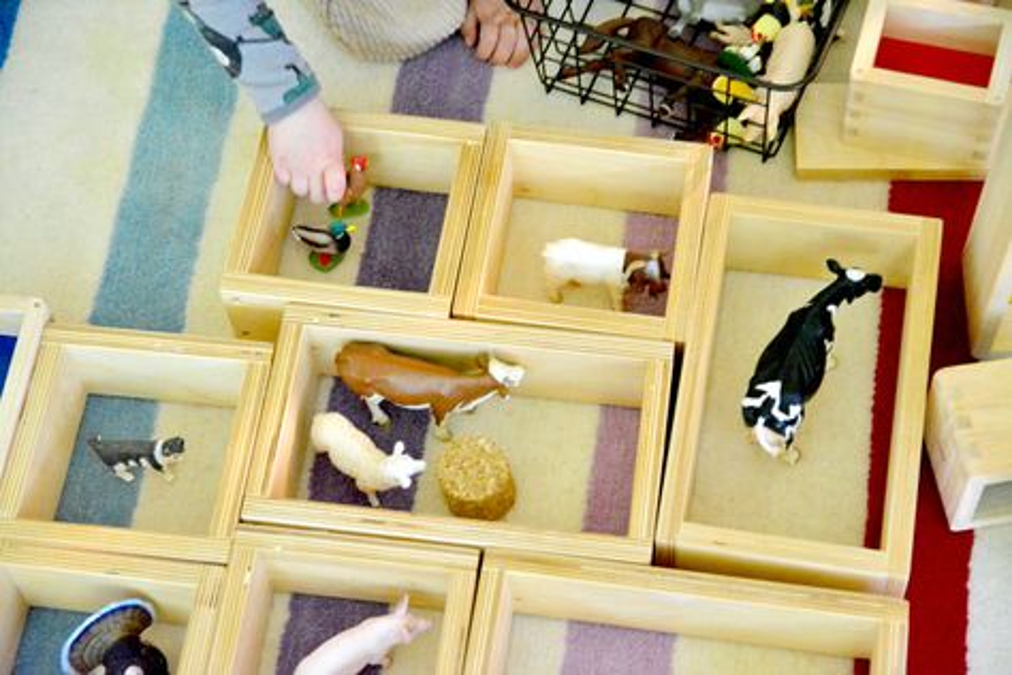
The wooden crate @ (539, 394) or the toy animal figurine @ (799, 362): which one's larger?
the wooden crate

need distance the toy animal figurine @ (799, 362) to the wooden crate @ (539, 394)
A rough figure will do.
0.2 m

